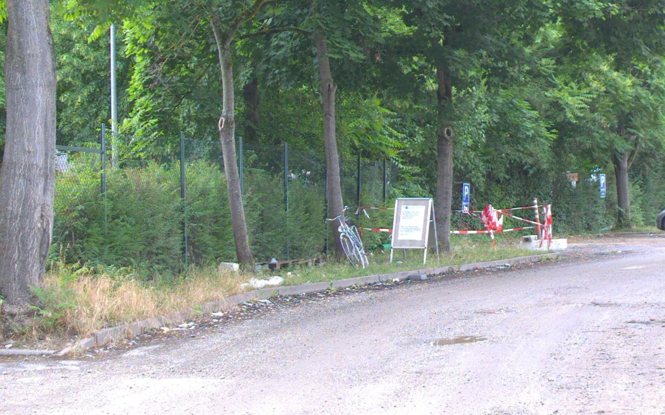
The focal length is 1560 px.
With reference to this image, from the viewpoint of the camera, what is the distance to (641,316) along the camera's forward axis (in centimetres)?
1684

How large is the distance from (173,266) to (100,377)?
7052 millimetres

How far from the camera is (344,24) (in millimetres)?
23747

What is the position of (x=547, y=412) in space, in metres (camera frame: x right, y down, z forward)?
(1.45, 1.38, 10.50)

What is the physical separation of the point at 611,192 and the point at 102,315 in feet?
132

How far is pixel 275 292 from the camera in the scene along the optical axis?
19929mm

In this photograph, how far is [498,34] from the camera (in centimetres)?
2606

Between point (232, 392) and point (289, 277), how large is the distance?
32.0 ft

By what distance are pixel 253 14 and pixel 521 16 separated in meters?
5.87

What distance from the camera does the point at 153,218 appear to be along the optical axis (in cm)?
1870

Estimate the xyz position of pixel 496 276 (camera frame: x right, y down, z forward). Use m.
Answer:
(2.59, 1.08, 24.67)

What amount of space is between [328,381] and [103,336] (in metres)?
2.90

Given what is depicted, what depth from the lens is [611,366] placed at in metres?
12.9

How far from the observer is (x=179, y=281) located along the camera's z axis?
59.2 feet

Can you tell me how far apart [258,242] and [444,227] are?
6199 millimetres

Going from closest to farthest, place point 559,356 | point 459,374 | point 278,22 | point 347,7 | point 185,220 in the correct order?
1. point 459,374
2. point 559,356
3. point 185,220
4. point 347,7
5. point 278,22

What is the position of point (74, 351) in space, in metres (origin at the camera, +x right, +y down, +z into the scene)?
(-2.26, 1.26, 13.70)

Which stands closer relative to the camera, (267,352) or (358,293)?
(267,352)

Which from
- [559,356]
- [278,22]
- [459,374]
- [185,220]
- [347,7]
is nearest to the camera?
[459,374]

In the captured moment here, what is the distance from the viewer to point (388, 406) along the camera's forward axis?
1087cm

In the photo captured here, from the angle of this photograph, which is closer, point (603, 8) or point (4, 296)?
point (4, 296)

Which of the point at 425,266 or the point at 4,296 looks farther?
the point at 425,266

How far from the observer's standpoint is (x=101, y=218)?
17524 millimetres
